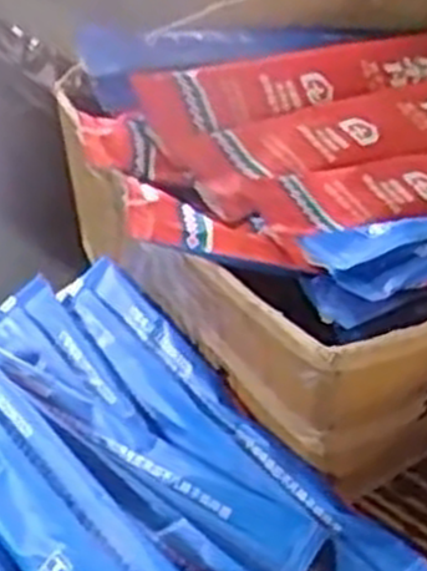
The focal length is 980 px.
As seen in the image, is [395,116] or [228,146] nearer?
[228,146]

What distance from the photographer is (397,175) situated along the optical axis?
1.843 ft

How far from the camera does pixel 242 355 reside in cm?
50.7

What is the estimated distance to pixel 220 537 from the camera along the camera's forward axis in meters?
0.467

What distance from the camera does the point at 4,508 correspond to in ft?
1.591

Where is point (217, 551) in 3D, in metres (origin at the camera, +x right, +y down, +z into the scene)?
(0.002, 0.127, 0.458)

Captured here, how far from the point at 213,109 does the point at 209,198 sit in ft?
0.242

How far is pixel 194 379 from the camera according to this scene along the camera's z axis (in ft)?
1.799

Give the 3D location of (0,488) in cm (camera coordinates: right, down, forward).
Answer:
(-10.6, 10.1, 48.9)

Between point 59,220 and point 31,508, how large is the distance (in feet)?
4.252

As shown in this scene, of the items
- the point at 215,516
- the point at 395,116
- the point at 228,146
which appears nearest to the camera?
the point at 215,516

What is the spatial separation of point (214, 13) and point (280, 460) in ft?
0.941

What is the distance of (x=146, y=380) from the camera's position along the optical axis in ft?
1.819

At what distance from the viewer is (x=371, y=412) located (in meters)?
0.475

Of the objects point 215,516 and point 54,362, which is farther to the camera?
point 54,362

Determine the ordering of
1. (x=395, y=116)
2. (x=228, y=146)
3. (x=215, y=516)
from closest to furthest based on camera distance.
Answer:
(x=215, y=516), (x=228, y=146), (x=395, y=116)

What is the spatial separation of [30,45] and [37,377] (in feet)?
5.237

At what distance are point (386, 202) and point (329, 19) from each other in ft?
0.750

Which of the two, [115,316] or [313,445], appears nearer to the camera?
[313,445]

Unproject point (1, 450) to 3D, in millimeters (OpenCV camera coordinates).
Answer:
(-106, 84, 497)

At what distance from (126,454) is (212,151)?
0.170 metres

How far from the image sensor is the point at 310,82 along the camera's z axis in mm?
614

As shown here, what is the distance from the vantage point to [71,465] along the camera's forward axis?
19.39 inches
